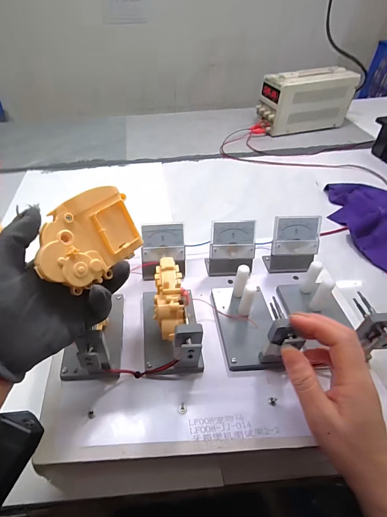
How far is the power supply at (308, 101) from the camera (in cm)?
95.4
